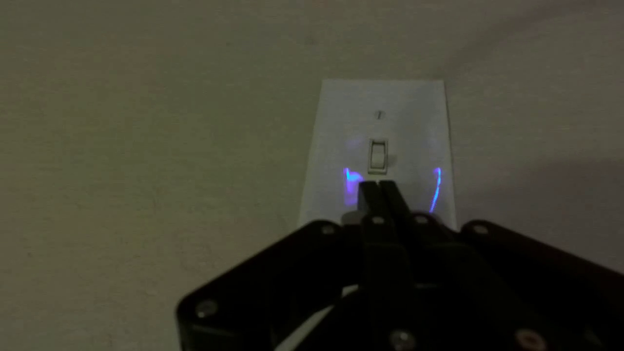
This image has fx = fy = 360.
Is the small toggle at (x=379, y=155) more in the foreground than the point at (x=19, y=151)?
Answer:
yep
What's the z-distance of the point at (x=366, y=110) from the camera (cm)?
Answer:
23.2 cm
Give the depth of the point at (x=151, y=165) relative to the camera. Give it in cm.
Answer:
23.3 cm
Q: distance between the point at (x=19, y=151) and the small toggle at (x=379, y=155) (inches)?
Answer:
9.9 in
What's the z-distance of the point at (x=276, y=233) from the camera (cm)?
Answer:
19.7 cm
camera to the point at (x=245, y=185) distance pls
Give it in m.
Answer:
0.215 m
